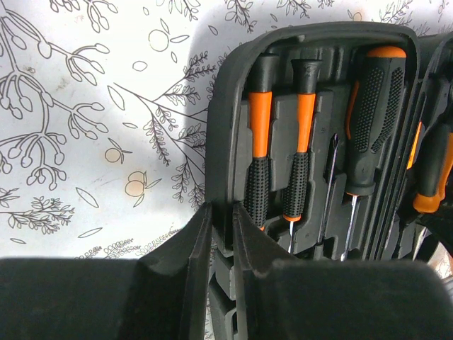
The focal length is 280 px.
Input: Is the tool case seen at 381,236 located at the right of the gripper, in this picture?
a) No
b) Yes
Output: b)
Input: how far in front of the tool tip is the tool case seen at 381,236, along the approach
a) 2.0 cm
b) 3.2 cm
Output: b)
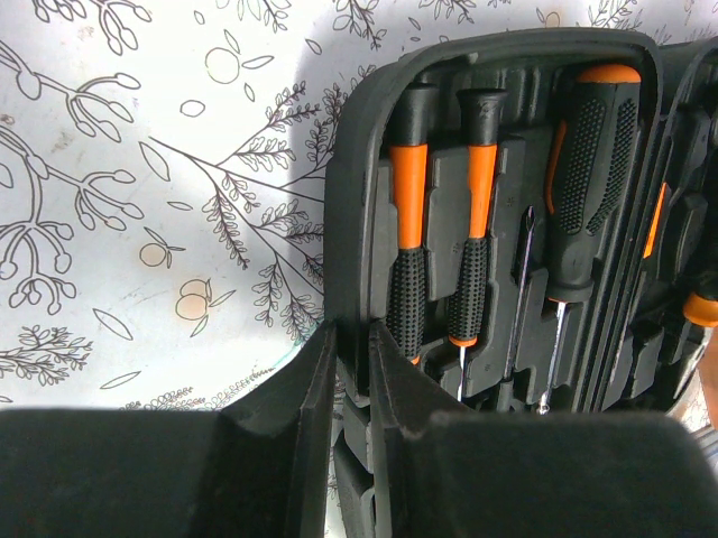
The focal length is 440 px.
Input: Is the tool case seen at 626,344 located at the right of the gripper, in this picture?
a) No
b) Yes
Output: b)
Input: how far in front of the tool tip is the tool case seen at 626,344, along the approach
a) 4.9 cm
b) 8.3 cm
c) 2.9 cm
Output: a)
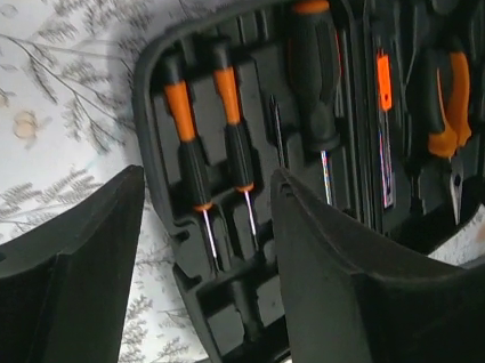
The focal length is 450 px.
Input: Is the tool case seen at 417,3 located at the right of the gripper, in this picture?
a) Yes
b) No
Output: a)
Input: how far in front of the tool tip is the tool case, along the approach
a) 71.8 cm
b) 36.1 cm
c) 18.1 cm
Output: c)
